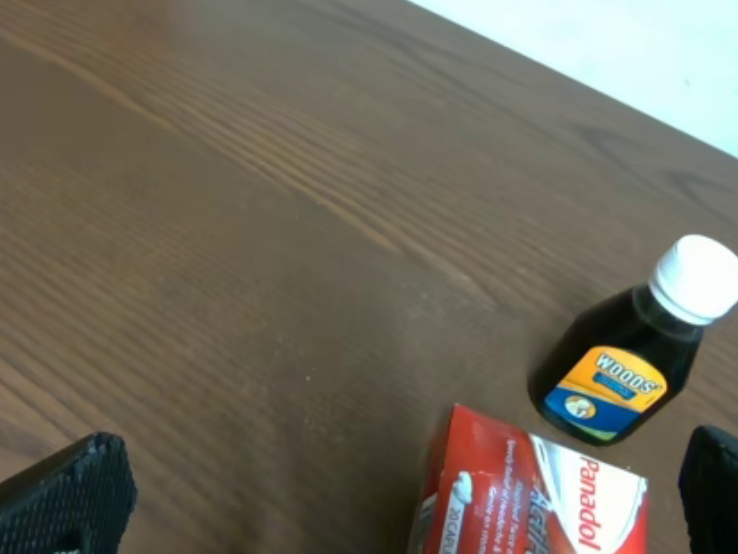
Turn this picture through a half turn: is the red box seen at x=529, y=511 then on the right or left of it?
left
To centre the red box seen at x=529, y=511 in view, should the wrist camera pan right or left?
right
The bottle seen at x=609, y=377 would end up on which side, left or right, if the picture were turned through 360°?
right
